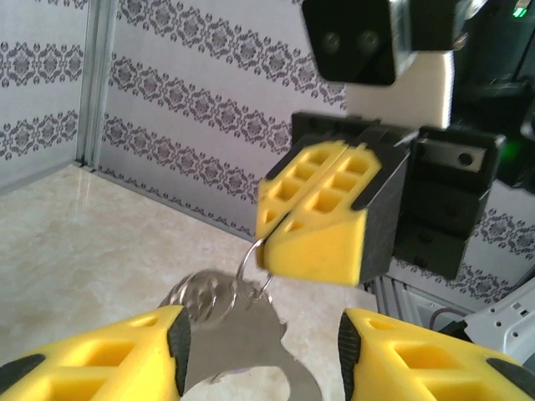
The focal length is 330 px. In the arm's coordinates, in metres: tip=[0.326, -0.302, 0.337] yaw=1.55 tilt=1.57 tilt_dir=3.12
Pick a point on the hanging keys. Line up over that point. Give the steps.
Hanging keys: at (238, 338)
Spot straight below the gripper: below the image
Gap right in the image ≈ -0.001 m
Gap up in the image ≈ 0.015 m
Image right, in the arm's axes = (cos(yaw), sin(yaw)) = (cos(1.55), sin(1.55)) = (0.021, 1.000)
Image up, in the arm's axes = (-sin(yaw), cos(yaw)) = (-1.000, 0.021)
Move = gap right · image right + gap up · image up = -0.001 · (0.021, 1.000) + 0.015 · (-1.000, 0.021) = (-0.015, -0.001) m
New position = tip + move = (0.326, -0.302) + (-0.015, -0.001) = (0.311, -0.303) m
Length of the move = √((-0.015)² + (-0.001)²) = 0.015 m
Lined up already (within 0.02 m)? 0.015 < 0.02, so yes
